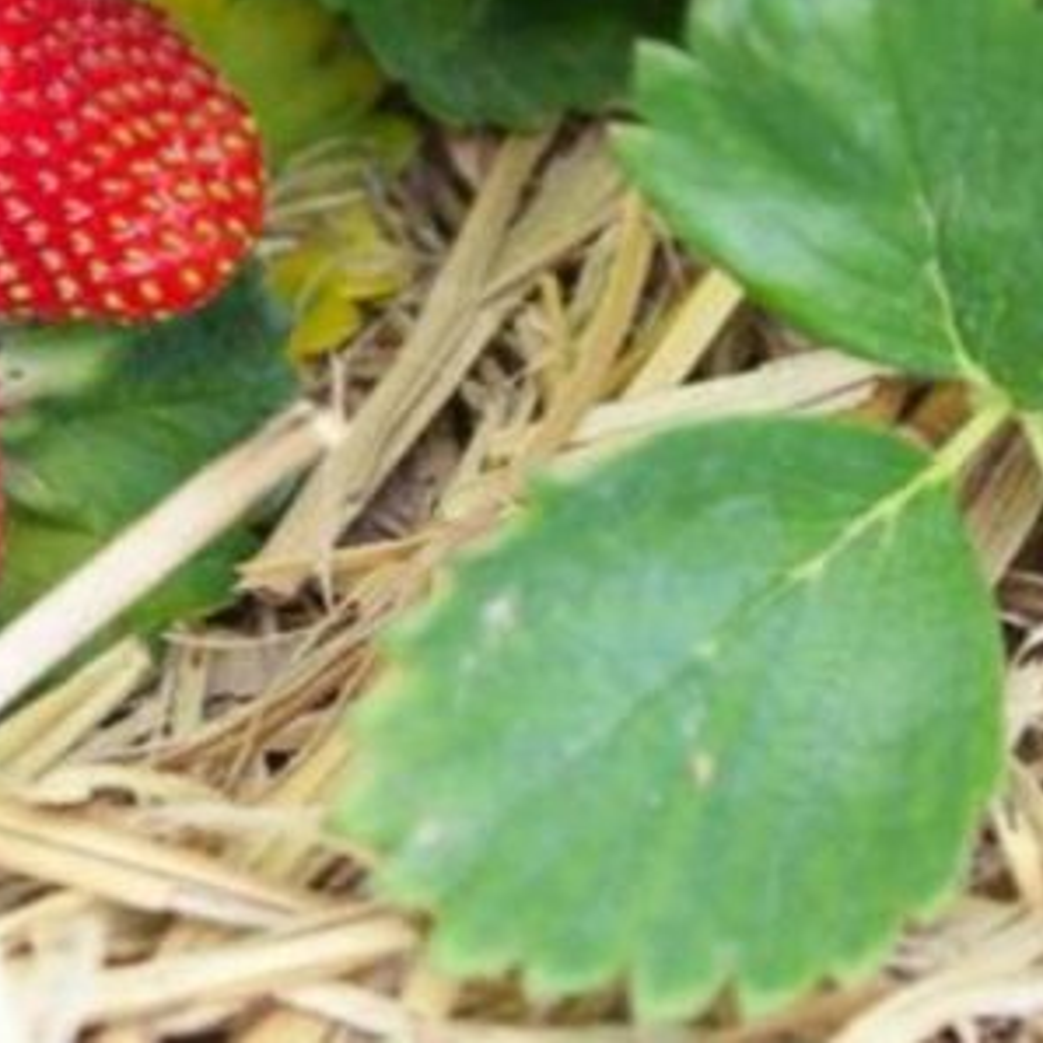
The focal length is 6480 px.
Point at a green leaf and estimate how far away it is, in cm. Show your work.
Pixel: (694, 722)
Edge pixels: (386, 890), (974, 561)
Apparent size = √((974 - 386)² + (890 - 561)²) = 674 px
Real size ≈ 4.0 cm
Depth = focal length × real size / apparent size = 6480 × 4.0 / 674 = 38.5 cm
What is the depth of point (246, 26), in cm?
48.8
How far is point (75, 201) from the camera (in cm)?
42.0
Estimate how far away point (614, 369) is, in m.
0.449
